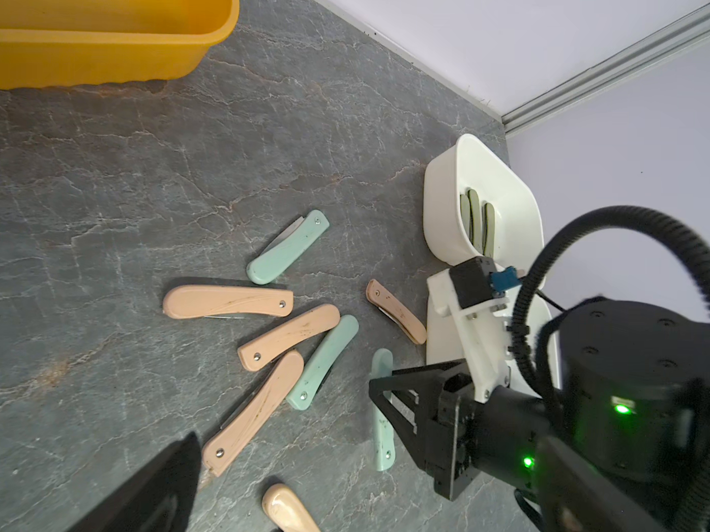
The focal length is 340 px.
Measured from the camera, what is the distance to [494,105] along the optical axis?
711mm

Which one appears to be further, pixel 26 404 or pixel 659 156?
pixel 659 156

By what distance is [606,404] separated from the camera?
0.454 feet

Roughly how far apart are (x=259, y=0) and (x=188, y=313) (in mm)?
302

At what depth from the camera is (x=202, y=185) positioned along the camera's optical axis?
27.4 centimetres

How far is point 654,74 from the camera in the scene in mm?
588

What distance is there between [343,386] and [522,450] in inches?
6.78

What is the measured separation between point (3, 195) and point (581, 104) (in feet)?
2.756

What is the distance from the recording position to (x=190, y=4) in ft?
0.910

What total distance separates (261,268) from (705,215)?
0.684 meters

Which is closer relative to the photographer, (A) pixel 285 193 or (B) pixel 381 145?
(A) pixel 285 193

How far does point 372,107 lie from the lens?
0.435 meters

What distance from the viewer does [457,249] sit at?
418 millimetres

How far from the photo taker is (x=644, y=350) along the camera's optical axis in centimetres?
13.8

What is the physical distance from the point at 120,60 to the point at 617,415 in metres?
0.316

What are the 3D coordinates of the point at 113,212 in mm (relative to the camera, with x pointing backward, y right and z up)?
(-231, -163, 34)

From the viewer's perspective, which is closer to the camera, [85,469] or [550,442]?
[550,442]

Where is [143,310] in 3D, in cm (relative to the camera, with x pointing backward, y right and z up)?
(-23.2, -14.3, -2.8)

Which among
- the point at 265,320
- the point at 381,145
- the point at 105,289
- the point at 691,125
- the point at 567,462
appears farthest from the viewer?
the point at 691,125

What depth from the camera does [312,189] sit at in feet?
1.140

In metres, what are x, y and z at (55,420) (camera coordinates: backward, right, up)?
(-0.195, -0.171, -0.083)

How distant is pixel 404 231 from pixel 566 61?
47.6 cm

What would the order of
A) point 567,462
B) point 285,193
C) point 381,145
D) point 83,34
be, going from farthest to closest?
point 381,145
point 285,193
point 83,34
point 567,462
